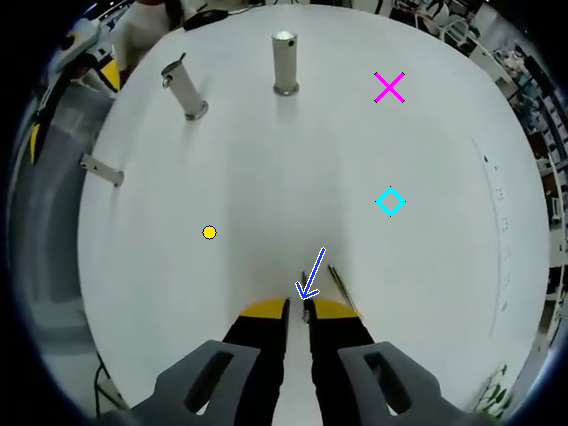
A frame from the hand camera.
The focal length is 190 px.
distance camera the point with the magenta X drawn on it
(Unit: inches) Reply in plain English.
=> The estimated depth of the point with the magenta X drawn on it from the camera is 6.5 inches.
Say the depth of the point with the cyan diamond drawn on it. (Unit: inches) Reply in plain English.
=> From the look of it, the point with the cyan diamond drawn on it is 5.4 inches from the camera.
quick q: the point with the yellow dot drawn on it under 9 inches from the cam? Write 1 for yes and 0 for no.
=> 1
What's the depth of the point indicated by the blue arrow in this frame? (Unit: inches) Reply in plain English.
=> The estimated depth of the point indicated by the blue arrow from the camera is 4.8 inches.
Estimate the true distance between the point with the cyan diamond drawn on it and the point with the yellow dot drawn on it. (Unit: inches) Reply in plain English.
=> A string stretched from the point with the cyan diamond drawn on it to the point with the yellow dot drawn on it would measure 5.6 inches.
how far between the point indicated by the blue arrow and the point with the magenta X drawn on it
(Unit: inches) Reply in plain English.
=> The distance of the point indicated by the blue arrow from the point with the magenta X drawn on it is about 9.4 inches.
